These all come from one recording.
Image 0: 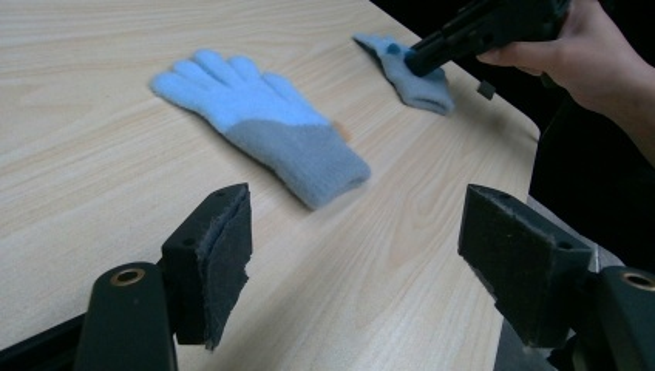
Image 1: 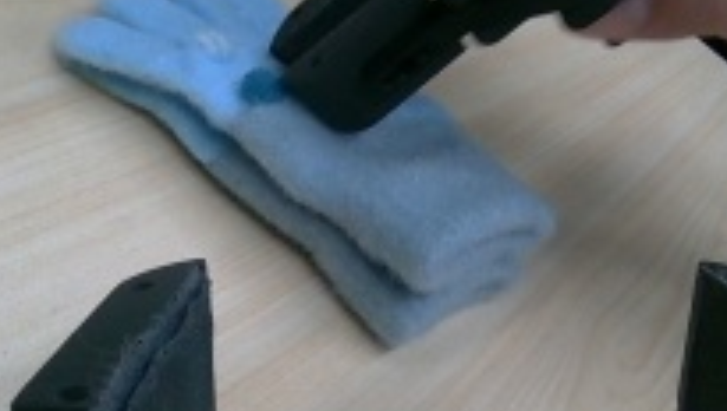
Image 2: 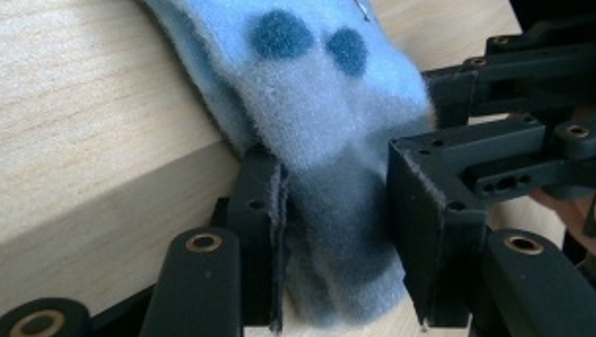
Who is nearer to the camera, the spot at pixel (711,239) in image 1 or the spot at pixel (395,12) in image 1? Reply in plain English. Closer: the spot at pixel (395,12) in image 1
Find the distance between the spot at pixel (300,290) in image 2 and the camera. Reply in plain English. Looks like 10.8 cm.
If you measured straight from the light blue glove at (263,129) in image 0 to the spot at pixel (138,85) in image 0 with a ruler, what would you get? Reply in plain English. About 7.6 cm.
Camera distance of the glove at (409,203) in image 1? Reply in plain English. It's 18.2 cm away.
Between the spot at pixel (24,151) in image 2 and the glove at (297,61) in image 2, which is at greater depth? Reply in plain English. The farther one is the glove at (297,61) in image 2.
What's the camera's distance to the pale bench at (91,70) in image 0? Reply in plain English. Roughly 18.2 cm from the viewpoint.
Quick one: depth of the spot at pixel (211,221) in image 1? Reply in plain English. About 19.0 cm from the camera.
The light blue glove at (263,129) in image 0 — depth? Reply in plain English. Around 18.6 cm.
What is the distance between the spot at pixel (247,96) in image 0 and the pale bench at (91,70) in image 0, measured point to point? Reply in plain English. approx 8.4 cm
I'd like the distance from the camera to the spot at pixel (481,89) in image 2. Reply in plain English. 14.8 cm or so.
